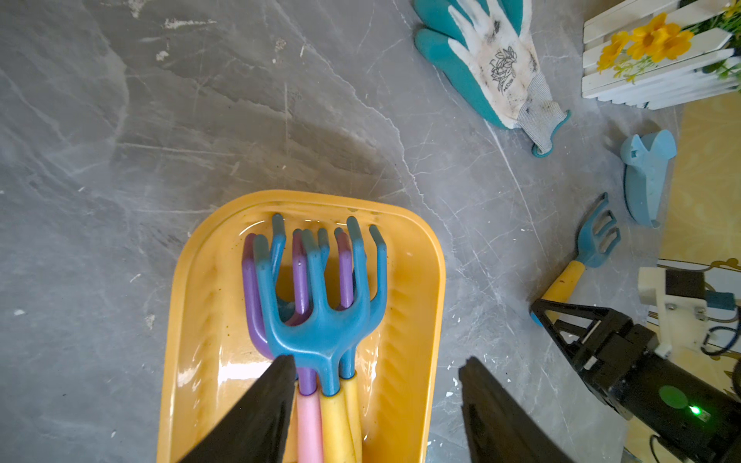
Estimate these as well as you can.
> The orange box seen at 214,364: still ahead of the fingertips after they advance 100 millimeters in the direction they face? Write 1 for yes and 0 for no.
0
> how far is the orange box seen at 214,364 off the gripper centerline, left or right?
Left by 115 millimeters
